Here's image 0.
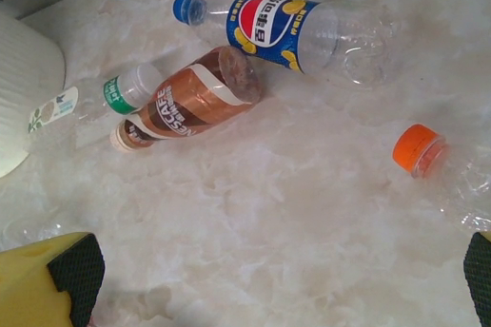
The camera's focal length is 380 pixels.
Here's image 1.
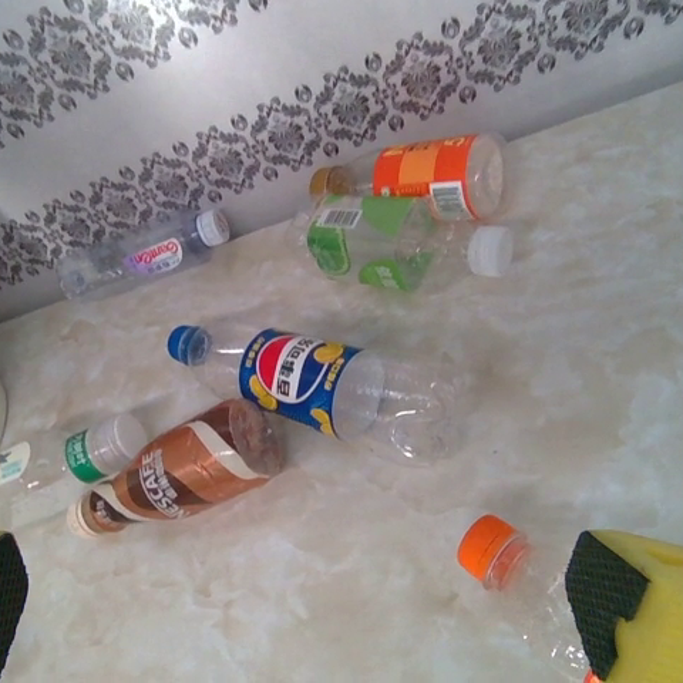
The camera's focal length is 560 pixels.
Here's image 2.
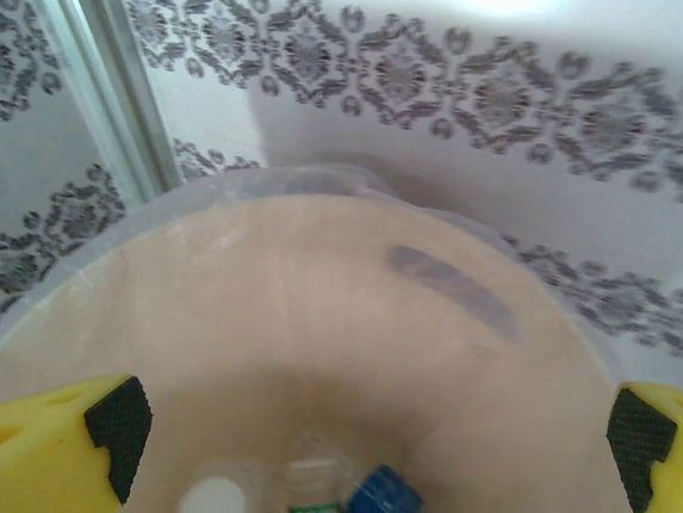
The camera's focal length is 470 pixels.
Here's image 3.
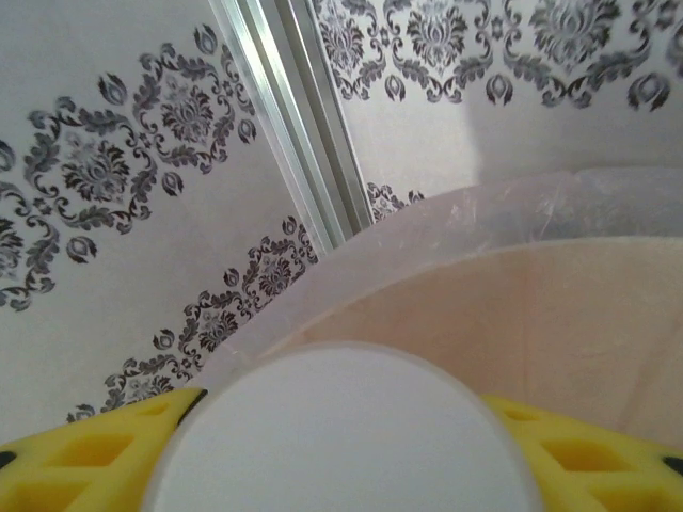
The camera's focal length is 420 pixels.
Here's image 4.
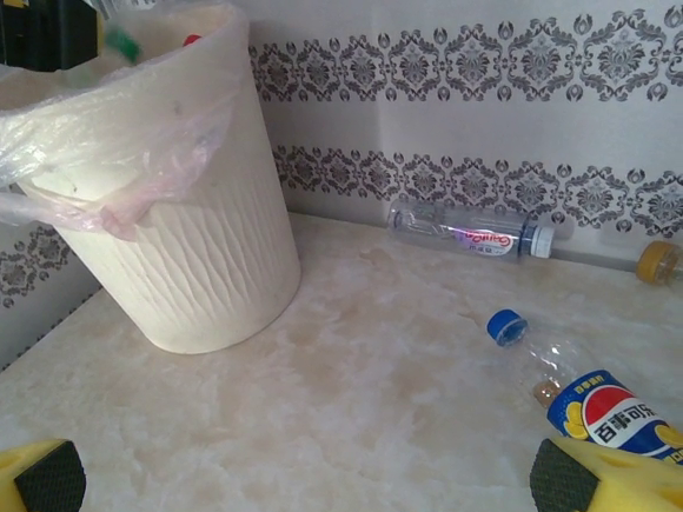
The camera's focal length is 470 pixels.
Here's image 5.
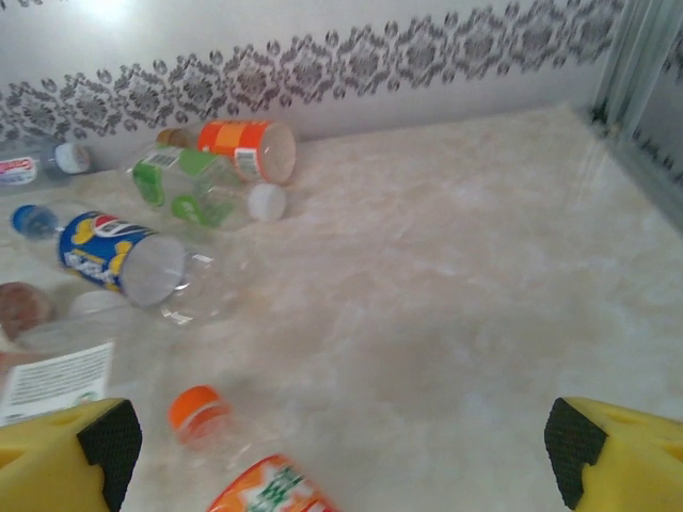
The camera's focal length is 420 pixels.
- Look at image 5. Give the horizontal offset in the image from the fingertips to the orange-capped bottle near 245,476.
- 43mm to the left
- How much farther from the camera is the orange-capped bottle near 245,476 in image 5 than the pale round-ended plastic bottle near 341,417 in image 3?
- 119mm
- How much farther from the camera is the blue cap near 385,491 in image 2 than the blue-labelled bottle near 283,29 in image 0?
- 96mm
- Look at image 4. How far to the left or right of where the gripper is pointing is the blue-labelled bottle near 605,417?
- 201mm to the right
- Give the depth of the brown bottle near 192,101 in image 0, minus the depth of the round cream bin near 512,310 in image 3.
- 157mm
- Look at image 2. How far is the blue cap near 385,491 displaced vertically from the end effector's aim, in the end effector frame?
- 287mm down
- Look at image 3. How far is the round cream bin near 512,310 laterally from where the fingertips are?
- 62mm to the right
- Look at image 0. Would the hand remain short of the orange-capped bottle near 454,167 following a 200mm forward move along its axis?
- no
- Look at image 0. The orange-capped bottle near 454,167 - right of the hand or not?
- yes
